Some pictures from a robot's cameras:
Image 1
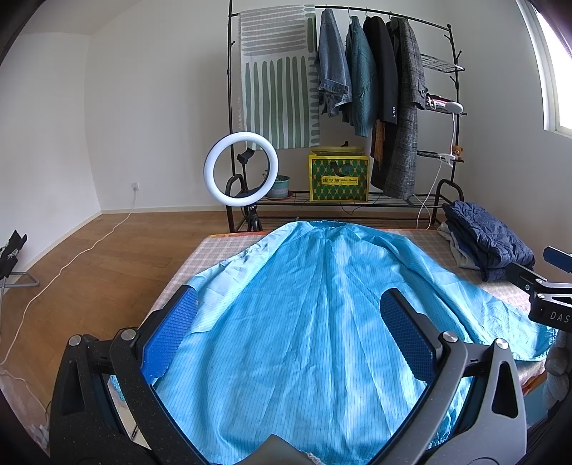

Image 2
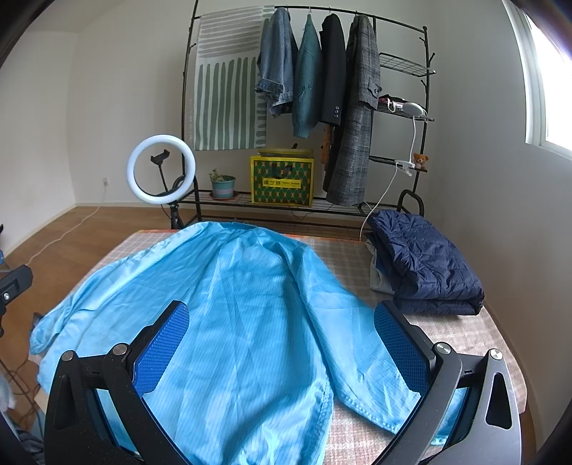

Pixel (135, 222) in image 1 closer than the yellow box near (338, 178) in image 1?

nope

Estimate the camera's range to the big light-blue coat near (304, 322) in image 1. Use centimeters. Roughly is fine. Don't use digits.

forty-one centimetres

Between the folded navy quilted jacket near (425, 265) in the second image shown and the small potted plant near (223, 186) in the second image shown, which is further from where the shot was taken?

the small potted plant

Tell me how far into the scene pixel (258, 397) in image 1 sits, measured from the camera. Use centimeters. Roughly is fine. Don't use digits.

twenty-six centimetres

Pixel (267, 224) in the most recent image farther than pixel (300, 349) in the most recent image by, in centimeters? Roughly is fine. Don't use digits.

one hundred eighteen centimetres

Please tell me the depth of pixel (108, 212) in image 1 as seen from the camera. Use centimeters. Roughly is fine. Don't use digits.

two hundred fourteen centimetres

